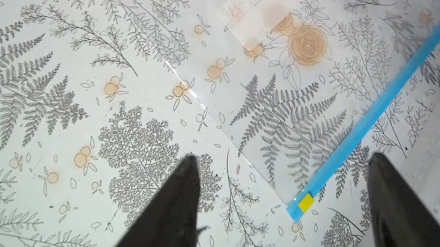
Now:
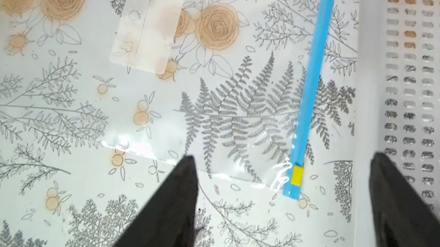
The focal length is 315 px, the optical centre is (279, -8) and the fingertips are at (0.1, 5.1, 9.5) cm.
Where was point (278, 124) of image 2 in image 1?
[311, 151]
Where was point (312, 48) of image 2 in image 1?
[367, 113]
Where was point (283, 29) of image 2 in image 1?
[353, 82]
